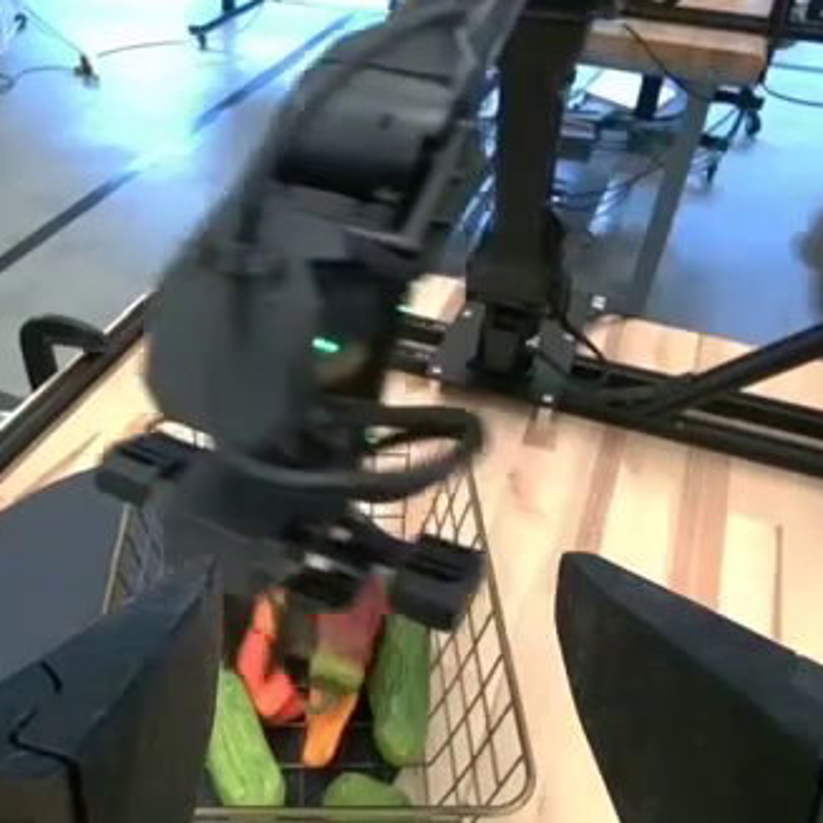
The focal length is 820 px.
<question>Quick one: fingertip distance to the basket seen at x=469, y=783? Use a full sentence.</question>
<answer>The basket seen at x=469, y=783 sits 44.8 cm from the gripper's fingertips.</answer>
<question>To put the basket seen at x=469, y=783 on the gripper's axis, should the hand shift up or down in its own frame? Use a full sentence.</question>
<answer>In gripper coordinates, the vertical direction toward the basket seen at x=469, y=783 is down.</answer>
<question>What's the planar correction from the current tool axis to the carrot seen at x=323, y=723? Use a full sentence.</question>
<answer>To line the gripper up with the carrot seen at x=323, y=723 in its own frame, it should move 0.5 cm to the left and 26.8 cm down.</answer>
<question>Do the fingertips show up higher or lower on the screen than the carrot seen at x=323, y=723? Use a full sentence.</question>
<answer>The fingertips are higher in the photo.</answer>
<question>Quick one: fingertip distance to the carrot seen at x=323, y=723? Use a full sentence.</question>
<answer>The carrot seen at x=323, y=723 sits 41.1 cm from the gripper's fingertips.</answer>
